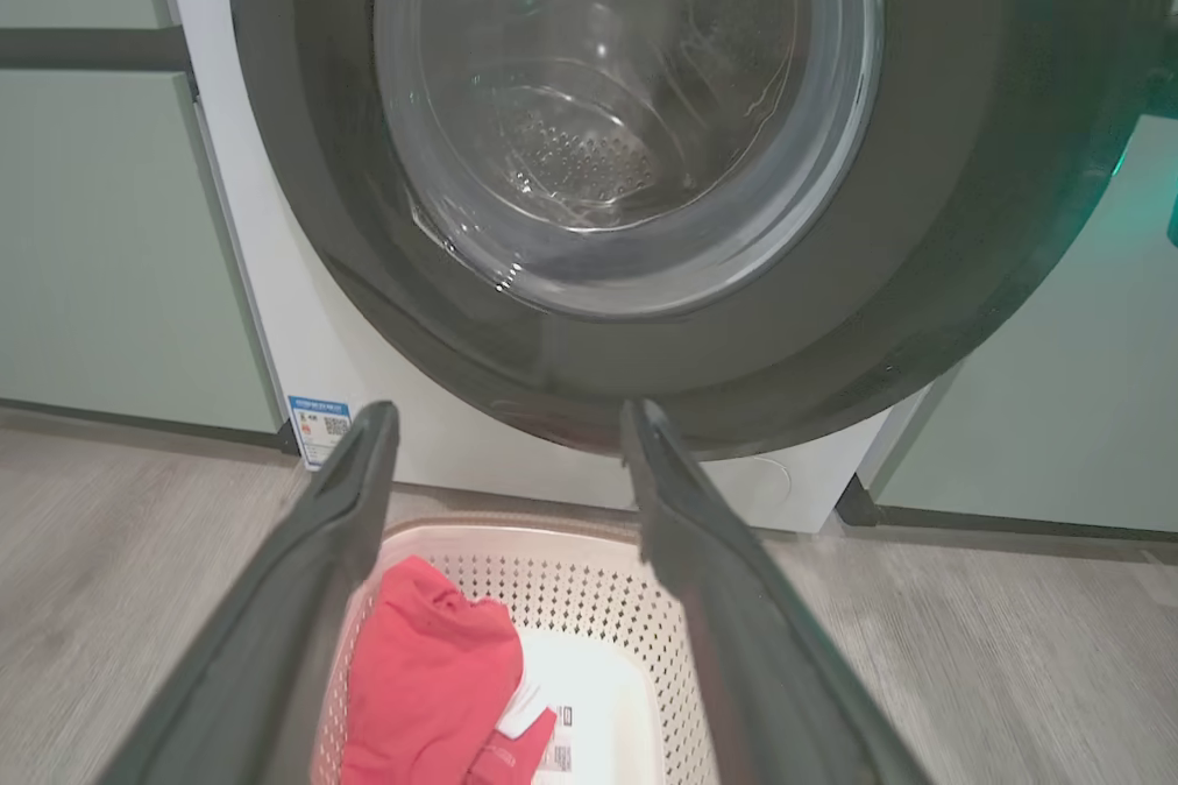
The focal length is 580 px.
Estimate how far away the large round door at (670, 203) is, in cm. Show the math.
Real span: about 52.4 cm
Edge pixels: (291, 203), (1097, 203)
Span in the image = 1097 - 291 = 806 px
Distance = focal length * real span / span in the image = 580 * 52.4 / 806 = 37.7 cm
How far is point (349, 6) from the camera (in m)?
0.38
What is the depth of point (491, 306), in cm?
47.5
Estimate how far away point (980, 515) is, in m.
0.60
